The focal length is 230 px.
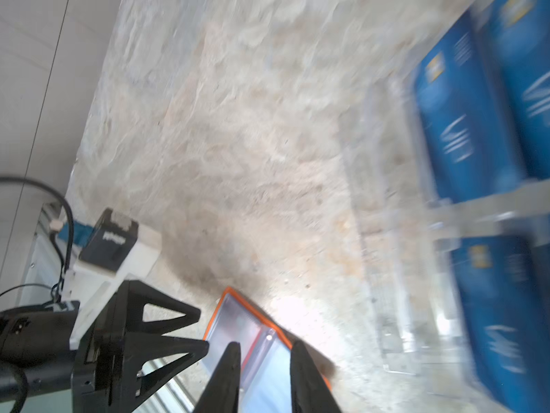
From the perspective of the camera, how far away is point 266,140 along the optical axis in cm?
27.1

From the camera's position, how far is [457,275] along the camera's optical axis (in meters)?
0.14

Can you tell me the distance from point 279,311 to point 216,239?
0.370ft

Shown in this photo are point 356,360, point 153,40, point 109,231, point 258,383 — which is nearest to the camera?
point 109,231

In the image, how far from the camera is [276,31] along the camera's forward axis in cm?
27.7

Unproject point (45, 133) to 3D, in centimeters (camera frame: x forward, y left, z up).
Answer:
(44.2, 45.5, 13.7)

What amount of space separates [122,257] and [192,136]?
0.671 feet

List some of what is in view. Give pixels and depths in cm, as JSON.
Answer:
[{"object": "blue cards", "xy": [471, 118], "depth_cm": 13.0}]

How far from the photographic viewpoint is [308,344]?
0.766 feet

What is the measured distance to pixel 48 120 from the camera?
43.7 cm

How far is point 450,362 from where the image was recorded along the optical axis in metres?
0.19

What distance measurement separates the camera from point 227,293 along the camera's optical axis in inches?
10.64

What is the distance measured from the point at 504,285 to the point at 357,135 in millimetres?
154

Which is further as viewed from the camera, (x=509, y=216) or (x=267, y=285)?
(x=267, y=285)

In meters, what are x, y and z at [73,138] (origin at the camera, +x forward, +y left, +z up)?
(0.478, 0.431, 0.136)

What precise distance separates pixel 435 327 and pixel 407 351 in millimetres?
30

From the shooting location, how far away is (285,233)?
0.25 m

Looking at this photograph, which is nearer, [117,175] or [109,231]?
[109,231]
